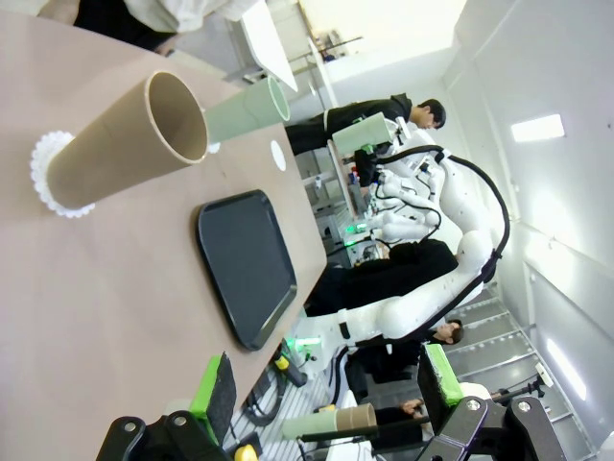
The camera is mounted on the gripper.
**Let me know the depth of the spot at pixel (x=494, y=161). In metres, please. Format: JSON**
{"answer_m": 3.94}

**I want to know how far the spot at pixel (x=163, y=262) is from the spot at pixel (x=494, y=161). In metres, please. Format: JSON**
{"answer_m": 4.48}

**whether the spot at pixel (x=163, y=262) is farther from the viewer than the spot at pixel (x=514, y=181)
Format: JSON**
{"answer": false}

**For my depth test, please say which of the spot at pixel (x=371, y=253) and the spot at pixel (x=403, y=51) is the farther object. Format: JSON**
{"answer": "spot at pixel (x=403, y=51)"}

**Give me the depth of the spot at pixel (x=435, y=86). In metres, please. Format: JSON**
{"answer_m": 4.65}

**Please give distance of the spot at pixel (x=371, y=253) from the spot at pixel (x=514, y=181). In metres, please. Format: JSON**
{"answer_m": 2.27}

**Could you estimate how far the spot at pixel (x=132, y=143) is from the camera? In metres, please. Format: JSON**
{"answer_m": 0.24}

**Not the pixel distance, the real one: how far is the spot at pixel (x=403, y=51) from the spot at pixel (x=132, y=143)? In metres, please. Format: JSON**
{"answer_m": 4.17}

